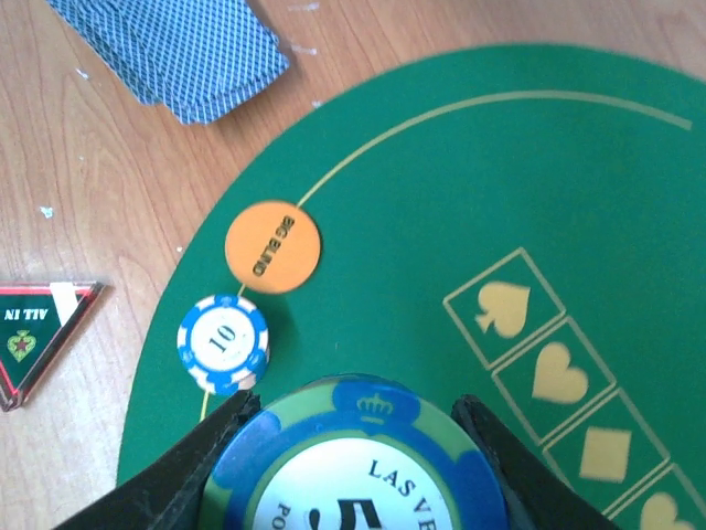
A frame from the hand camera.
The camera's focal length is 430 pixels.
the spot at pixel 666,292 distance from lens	10 inches
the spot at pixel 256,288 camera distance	9 inches
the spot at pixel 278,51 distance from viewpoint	9 inches
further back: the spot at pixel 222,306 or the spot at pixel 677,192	The spot at pixel 677,192
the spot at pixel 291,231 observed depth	9 inches
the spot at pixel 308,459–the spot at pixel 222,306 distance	6 inches
